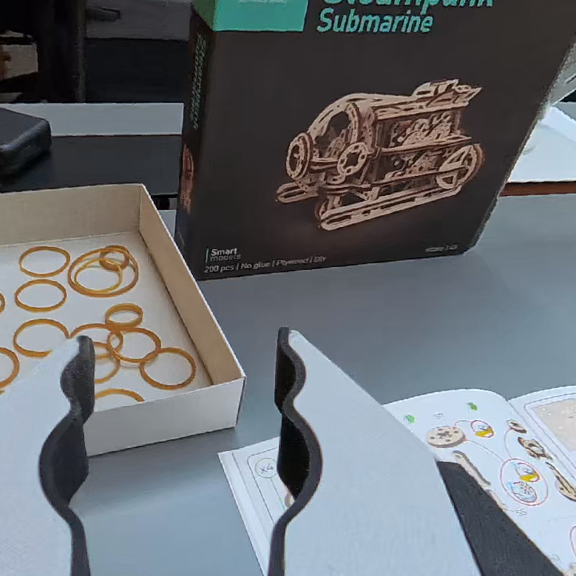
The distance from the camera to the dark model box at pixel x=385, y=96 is 324 mm.
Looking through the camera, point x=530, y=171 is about 540 mm away.
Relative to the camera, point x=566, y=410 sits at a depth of 313 mm.
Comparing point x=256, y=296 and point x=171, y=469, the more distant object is point x=256, y=296.
